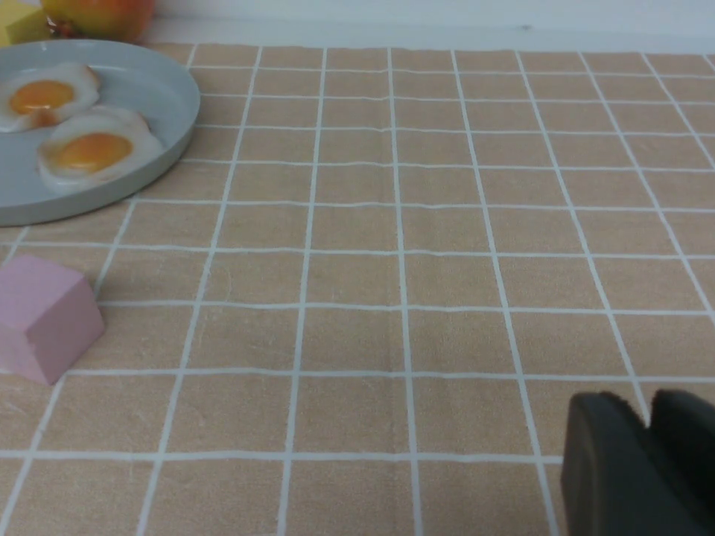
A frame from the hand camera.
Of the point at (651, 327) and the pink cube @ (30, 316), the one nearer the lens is the pink cube @ (30, 316).
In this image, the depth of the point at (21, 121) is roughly 42cm.
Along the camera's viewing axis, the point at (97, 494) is 24cm out.
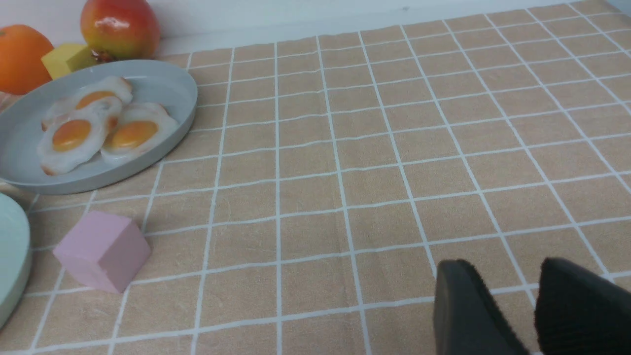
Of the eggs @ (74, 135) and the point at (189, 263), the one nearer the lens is the point at (189, 263).
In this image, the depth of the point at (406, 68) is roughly 45cm.
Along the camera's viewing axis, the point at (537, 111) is 38cm out.
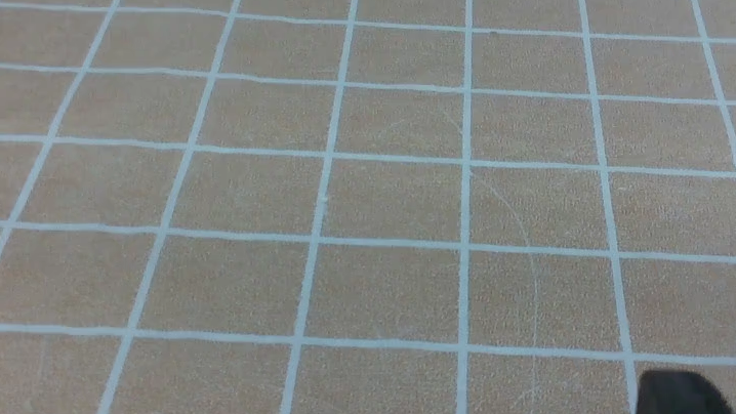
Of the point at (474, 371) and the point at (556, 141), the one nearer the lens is the point at (474, 371).
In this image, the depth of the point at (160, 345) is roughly 27cm.
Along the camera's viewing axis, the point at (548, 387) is 26cm out.
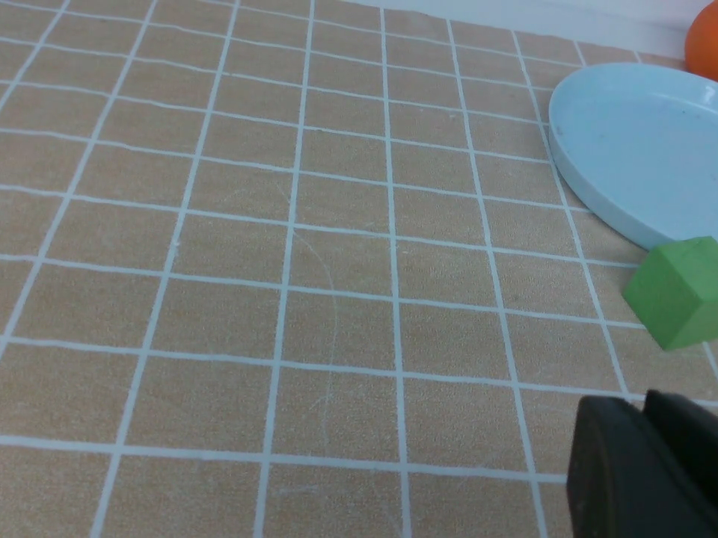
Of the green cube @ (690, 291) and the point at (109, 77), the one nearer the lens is the green cube @ (690, 291).
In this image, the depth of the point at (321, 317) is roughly 27cm.
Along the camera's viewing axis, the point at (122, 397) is 23cm out.
